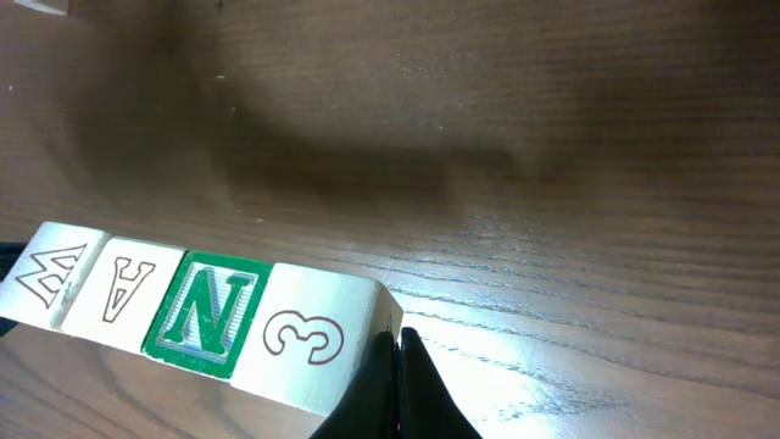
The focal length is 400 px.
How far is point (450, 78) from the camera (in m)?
0.160
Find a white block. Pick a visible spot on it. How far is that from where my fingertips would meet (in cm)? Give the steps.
Where the fingertips would meet: pixel (385, 363), depth ≈ 9.5 cm
White block: pixel (326, 310), depth ≈ 9.1 cm
Ahead = object depth − fingertip depth = 9.1 − 9.5 = -0.4 cm
Right of the fingertips ≈ -1.4 cm
Down from the fingertips ≈ -1.4 cm
Distance = √(ahead² + right² + down²) = √((-0.4)² + (-1.4)² + (-1.4)²) = 2.0 cm
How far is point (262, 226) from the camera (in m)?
0.196
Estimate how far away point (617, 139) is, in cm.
14.1
